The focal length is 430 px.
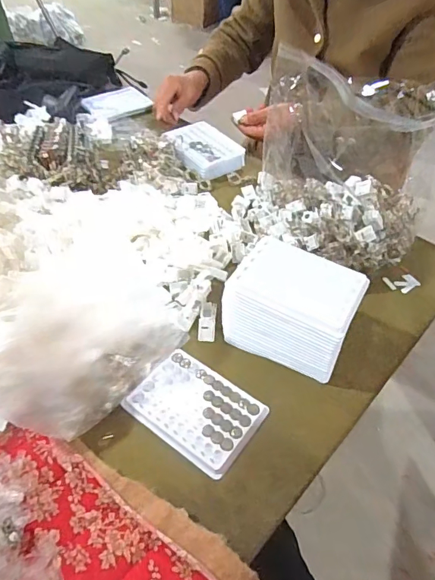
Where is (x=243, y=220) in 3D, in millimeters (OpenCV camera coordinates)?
(41, -108, 677)

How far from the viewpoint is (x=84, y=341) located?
1.489ft

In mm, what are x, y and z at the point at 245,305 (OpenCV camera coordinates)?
(30, 16, 464)

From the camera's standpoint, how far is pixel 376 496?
3.644 ft

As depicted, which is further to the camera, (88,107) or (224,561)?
(88,107)

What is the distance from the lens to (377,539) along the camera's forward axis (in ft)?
3.415

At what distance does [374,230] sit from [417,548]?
895 millimetres

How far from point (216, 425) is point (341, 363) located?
17.1cm

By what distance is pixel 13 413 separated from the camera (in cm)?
39.0

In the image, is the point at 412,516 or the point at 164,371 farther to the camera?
the point at 412,516

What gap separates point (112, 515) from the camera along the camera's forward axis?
1.243ft

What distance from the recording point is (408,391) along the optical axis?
1.322 m

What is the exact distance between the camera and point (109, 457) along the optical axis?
421 millimetres

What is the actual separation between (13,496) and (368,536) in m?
0.949

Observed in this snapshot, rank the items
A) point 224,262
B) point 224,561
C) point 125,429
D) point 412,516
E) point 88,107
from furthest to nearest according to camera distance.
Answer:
point 412,516 → point 88,107 → point 224,262 → point 125,429 → point 224,561

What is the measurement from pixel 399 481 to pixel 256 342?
0.908 meters

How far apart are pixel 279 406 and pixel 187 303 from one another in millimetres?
170

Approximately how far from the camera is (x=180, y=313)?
53.7 cm

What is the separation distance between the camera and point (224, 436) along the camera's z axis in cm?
43.4

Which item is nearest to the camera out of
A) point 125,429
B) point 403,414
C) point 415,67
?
point 125,429

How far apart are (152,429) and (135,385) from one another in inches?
2.11

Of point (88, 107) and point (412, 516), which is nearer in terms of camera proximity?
point (88, 107)

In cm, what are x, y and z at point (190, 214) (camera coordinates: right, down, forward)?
(-4.1, -11.5, 65.8)
